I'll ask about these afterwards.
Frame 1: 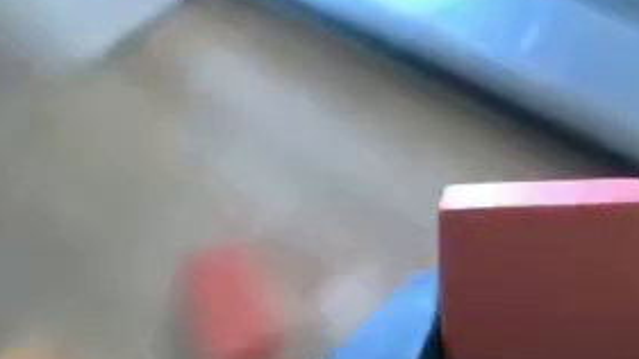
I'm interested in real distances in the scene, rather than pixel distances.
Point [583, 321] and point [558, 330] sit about 0.003m from each other.
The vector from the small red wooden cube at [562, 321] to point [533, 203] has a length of 0.014m.
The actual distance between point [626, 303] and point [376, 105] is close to 0.369m.
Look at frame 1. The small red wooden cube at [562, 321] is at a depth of 0.081m.
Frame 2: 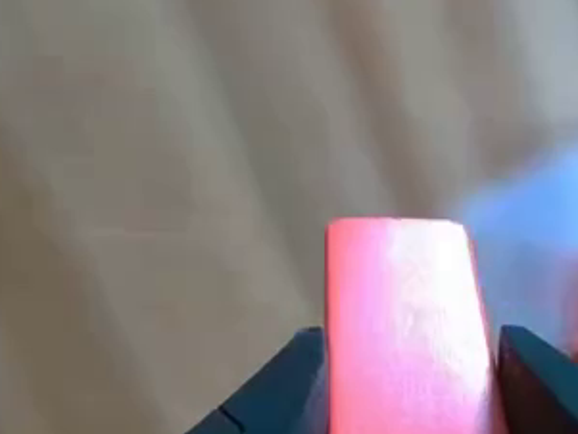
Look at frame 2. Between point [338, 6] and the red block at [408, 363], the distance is 0.150m.
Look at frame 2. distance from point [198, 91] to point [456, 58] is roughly 0.097m
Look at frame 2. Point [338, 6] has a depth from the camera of 0.213m.
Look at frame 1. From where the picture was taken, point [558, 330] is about 0.081m away.
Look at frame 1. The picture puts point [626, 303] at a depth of 0.079m.
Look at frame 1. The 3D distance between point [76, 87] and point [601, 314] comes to 0.455m.
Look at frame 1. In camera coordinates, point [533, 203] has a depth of 0.083m.
